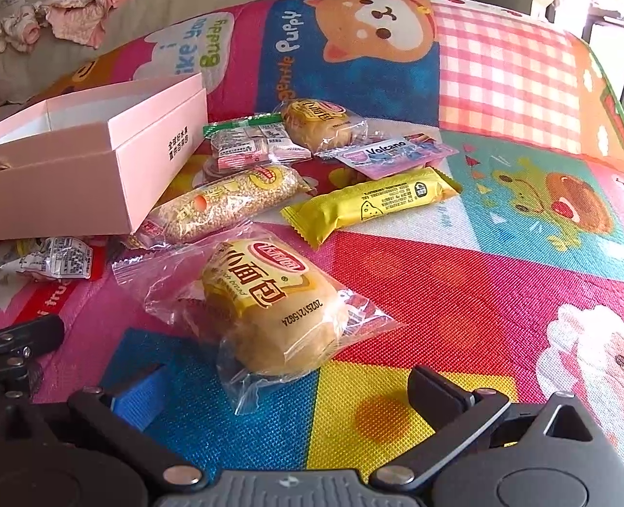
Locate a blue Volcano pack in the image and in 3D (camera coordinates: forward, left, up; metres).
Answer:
(390, 150), at (0.285, -0.065, 0.085)

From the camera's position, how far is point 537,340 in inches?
6.83

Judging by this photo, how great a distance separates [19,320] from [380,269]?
0.221 meters

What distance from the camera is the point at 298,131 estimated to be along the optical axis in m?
0.294

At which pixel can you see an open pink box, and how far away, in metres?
[56,170], 0.161 metres

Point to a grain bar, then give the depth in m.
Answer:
[226,204], 0.220 m

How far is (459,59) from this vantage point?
13.63 inches

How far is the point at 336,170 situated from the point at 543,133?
0.911 ft

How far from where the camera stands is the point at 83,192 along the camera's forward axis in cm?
17.0

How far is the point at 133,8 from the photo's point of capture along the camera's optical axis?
0.833 meters

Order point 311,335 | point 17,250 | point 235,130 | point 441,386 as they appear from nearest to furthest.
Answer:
point 441,386, point 311,335, point 17,250, point 235,130

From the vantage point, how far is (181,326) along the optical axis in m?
0.167

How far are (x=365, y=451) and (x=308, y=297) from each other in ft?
0.219

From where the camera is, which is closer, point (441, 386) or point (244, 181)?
point (441, 386)

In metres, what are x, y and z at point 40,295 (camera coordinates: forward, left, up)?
(0.175, 0.166, -0.022)

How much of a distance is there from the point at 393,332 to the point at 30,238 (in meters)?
0.238

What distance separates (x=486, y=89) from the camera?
0.348 m

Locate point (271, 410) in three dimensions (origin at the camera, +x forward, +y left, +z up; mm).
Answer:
(140, 16, -65)

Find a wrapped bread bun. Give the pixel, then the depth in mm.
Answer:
(274,310), 134 mm

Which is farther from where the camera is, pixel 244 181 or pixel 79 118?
pixel 79 118

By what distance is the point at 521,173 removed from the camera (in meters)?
0.317

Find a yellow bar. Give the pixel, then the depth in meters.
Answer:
(371, 198), 0.231 meters
